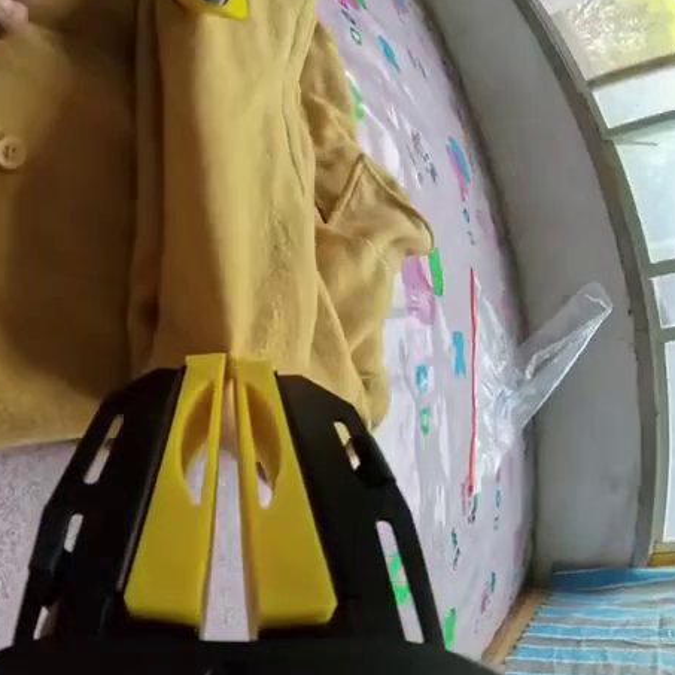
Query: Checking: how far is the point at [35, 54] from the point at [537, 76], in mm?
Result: Roughly 2424mm in a straight line.
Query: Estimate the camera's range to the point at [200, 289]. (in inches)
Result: Roughly 10.4in from the viewpoint.
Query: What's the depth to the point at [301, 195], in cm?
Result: Close to 38.5cm.
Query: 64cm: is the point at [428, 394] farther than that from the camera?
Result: Yes.
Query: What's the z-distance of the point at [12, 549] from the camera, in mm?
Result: The depth is 200mm.
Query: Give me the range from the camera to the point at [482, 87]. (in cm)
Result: 205.6cm or so.
